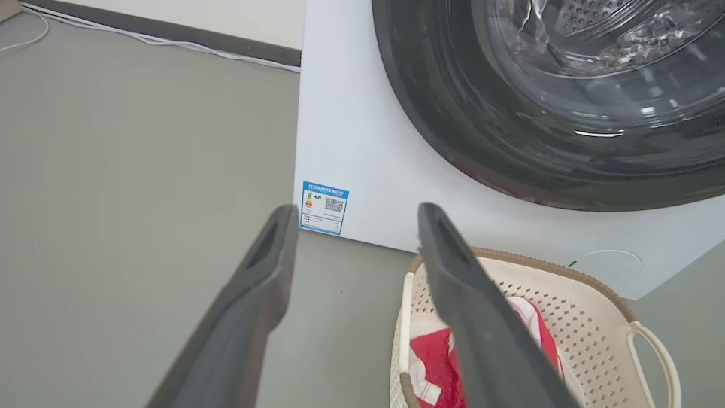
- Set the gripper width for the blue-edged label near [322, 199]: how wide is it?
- About 6.8 cm across.
